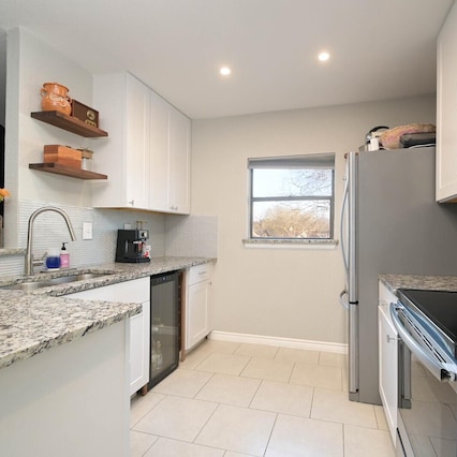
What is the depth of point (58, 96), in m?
1.953
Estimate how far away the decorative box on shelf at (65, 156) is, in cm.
199.8
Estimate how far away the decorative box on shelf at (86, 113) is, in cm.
222.3
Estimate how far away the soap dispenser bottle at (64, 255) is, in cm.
211.9
